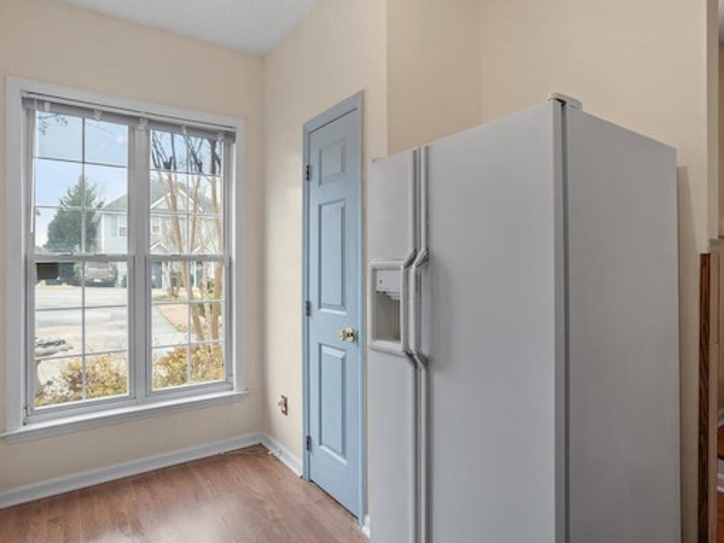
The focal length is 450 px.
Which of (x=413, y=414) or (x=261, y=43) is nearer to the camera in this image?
(x=413, y=414)

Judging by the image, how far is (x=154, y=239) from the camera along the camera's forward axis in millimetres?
3004

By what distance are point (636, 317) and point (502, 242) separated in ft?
1.78

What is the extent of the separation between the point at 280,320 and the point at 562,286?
2.24 m

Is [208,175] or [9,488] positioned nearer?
[9,488]

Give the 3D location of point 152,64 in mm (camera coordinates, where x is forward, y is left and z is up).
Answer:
(2890, 1343, 1335)

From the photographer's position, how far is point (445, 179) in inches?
56.2

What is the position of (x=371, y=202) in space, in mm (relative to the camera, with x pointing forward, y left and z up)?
(1782, -42, 278)

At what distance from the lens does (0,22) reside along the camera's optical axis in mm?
2461

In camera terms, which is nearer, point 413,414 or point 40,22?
point 413,414

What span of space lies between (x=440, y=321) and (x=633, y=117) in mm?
1178

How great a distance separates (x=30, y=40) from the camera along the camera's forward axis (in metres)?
2.55

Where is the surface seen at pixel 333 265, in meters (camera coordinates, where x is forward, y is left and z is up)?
(2.50, 0.16, 0.04)

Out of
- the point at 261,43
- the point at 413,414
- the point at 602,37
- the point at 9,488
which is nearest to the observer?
the point at 413,414

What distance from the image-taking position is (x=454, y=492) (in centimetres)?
141

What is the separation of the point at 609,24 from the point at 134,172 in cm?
277

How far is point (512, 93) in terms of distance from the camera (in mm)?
2266

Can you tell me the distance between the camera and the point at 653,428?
146 cm

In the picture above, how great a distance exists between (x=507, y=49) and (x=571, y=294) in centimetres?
169

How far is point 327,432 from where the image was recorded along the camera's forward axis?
100 inches

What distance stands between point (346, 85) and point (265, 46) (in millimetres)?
1111

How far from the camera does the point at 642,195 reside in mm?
1404

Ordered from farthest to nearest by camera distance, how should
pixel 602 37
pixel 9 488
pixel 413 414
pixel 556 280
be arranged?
pixel 9 488
pixel 602 37
pixel 413 414
pixel 556 280
